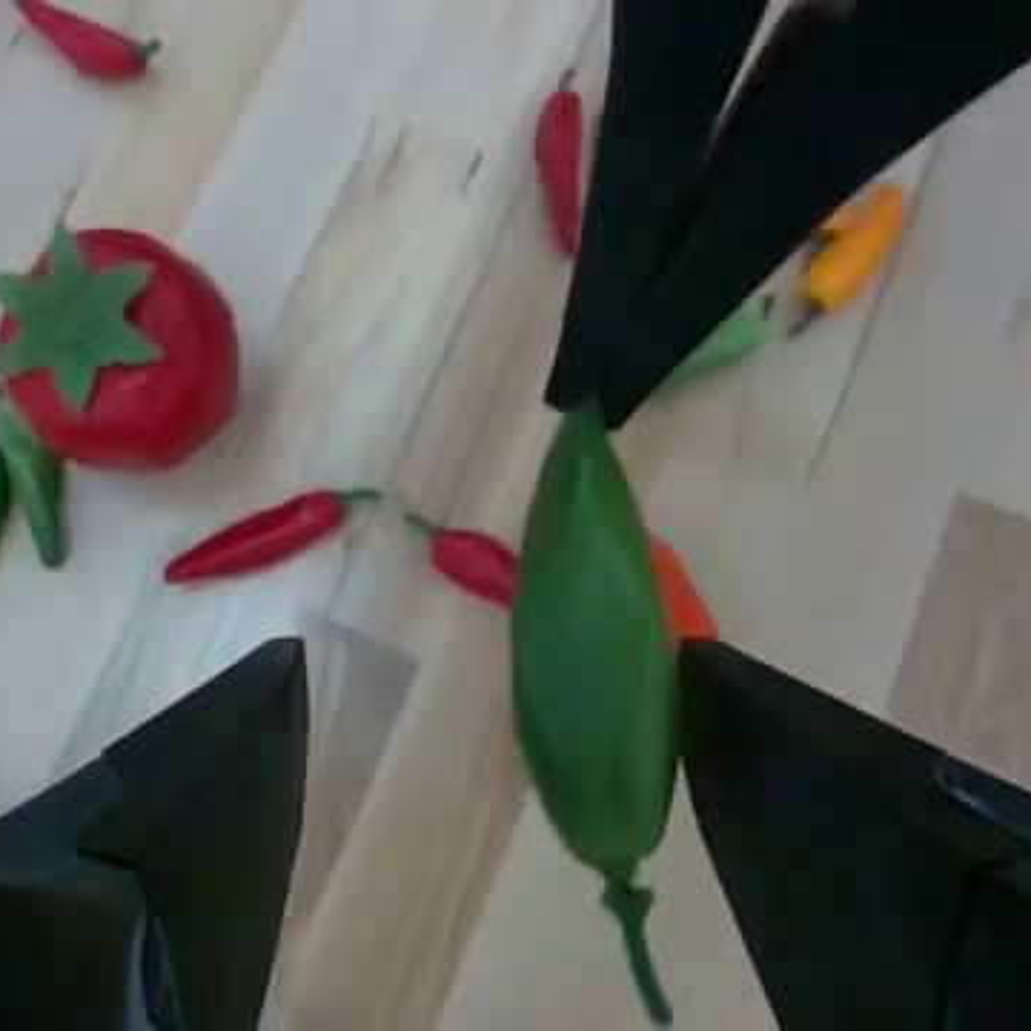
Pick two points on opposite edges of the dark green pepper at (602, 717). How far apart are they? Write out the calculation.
Actual size ≈ 1.7 cm
Opposite edges: (517, 722), (674, 714)
Apparent size = √((674 - 517)² + (722 - 714)²) = 157 px
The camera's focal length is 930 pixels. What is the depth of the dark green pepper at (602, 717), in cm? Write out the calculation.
Distance from the camera = focal length · actual size / apparent size = 930 · 1.7 / 157 = 10.1 cm
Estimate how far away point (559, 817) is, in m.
0.099
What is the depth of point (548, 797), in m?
0.099
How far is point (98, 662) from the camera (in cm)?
27.9
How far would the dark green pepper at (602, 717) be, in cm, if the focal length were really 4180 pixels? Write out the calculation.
Distance from the camera = focal length · actual size / apparent size = 4180 · 1.7 / 157 = 45.3 cm
